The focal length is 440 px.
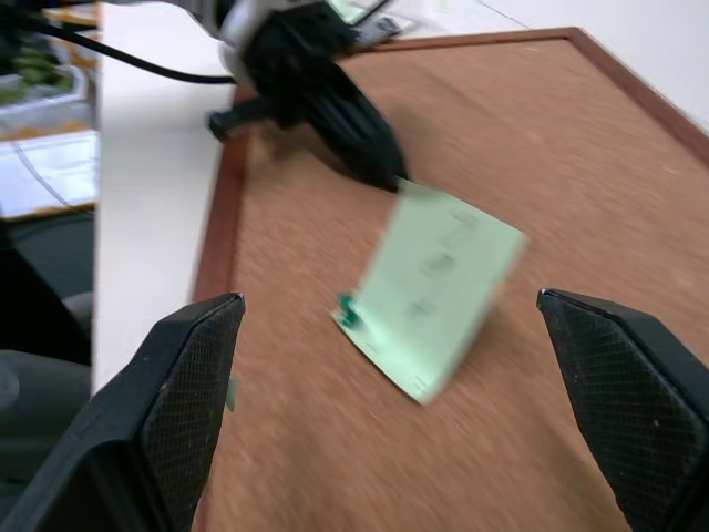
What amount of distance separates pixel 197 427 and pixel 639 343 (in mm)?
75

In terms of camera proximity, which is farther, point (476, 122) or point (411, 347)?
point (476, 122)

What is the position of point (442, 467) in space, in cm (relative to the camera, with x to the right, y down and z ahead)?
(3.0, 6.5, 14.1)

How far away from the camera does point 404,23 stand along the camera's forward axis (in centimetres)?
40.3

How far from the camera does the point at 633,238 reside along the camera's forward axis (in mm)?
205

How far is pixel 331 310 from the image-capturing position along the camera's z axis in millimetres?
185

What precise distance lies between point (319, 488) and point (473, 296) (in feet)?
0.27

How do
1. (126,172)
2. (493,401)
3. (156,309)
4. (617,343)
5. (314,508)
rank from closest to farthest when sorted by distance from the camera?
(617,343)
(314,508)
(493,401)
(156,309)
(126,172)

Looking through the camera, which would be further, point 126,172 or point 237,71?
point 126,172

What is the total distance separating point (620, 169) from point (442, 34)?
21.7 cm

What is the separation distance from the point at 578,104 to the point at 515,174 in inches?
3.75

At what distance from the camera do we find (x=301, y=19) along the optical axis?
21.6cm

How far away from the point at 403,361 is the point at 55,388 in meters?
0.32

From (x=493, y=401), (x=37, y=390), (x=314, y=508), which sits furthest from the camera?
(x=37, y=390)

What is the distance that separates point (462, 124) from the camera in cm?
27.8

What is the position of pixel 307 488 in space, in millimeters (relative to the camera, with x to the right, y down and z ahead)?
(-13, 71, 138)

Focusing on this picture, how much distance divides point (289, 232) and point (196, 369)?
0.486ft

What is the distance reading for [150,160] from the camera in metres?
0.28

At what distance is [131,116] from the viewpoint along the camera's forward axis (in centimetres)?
32.7

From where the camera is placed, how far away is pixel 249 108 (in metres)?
0.23

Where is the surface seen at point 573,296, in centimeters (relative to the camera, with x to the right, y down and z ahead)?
(4.9, 0.6, 9.4)

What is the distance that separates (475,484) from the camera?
137 mm

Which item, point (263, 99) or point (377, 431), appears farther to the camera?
point (263, 99)
